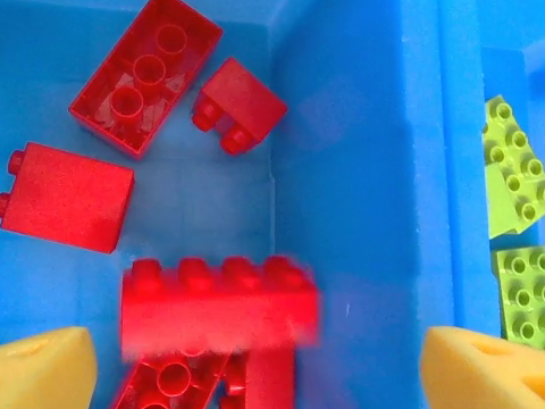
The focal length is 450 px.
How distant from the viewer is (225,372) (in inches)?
6.95

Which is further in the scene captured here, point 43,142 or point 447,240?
point 43,142

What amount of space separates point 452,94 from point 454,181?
0.071 feet

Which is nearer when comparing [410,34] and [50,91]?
[410,34]

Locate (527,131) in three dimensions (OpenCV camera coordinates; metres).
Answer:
(0.144, -0.041, 0.254)

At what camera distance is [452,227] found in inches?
4.30

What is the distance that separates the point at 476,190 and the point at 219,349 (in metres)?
0.089

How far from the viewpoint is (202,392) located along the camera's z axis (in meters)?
0.175

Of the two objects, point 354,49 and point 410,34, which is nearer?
point 410,34

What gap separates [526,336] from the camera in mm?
234

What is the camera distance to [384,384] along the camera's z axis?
0.118 m

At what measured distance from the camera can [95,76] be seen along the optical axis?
0.551 feet

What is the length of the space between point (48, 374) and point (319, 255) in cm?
10.1

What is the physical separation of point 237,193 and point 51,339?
12.8cm

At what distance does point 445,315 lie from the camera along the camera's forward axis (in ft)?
0.346

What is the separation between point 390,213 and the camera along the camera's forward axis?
116 millimetres

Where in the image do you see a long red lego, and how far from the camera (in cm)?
(219, 303), 14.0 cm

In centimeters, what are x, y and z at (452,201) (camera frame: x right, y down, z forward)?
(4.3, -0.1, 10.9)
